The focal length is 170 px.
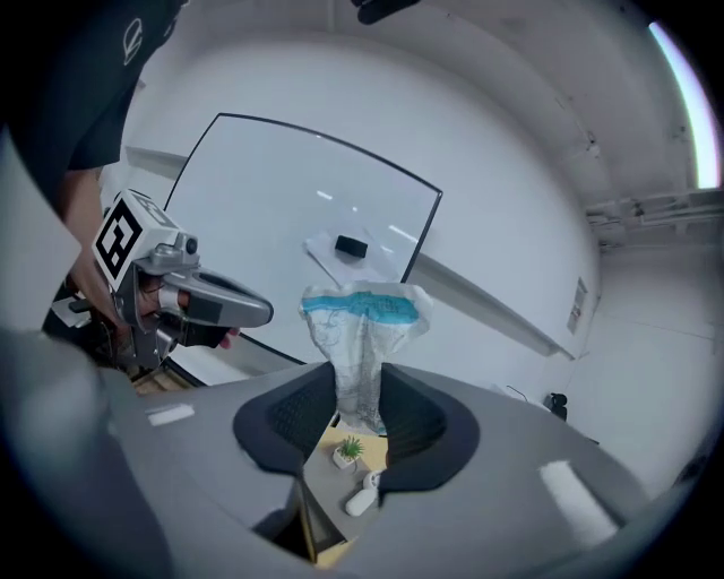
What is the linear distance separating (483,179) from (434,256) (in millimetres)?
641

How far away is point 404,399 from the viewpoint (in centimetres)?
8.0

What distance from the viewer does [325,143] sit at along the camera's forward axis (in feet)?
1.85

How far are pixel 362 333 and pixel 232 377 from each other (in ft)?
4.38

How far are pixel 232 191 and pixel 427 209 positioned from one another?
2.627 feet

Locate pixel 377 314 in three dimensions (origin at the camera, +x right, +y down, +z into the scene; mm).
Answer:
(9, 18, 105)

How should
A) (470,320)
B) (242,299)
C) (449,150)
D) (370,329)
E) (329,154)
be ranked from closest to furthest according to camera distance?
(370,329)
(242,299)
(329,154)
(449,150)
(470,320)

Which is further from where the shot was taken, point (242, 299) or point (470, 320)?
point (470, 320)

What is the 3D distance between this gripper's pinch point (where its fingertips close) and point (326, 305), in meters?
0.04

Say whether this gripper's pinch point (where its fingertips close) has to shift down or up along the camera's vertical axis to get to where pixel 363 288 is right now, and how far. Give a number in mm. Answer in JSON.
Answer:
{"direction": "up", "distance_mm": 51}

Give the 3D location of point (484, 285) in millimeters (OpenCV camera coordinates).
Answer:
(704, -5, 864)

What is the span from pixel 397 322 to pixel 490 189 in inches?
48.66

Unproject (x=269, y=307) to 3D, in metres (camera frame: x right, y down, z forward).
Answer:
(-0.093, 0.021, 0.158)

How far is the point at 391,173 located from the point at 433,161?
40.4 centimetres

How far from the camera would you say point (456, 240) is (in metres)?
0.82

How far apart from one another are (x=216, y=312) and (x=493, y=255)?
1.19 metres

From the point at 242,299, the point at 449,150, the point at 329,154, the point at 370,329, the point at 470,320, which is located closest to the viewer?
the point at 370,329

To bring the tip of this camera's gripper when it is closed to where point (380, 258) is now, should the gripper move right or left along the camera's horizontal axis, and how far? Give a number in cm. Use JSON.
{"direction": "right", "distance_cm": 7.4}

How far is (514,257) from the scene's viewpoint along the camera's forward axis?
0.89m

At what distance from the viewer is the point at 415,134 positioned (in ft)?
2.47

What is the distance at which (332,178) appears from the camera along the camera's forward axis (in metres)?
0.58

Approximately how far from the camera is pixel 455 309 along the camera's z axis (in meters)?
1.04

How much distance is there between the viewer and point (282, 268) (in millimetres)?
599

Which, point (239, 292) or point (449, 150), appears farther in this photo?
point (449, 150)

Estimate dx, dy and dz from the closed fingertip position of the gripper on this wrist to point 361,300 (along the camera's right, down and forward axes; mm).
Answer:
(6, -44, 1)

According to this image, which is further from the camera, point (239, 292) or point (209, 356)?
point (209, 356)

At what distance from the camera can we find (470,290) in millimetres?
1037
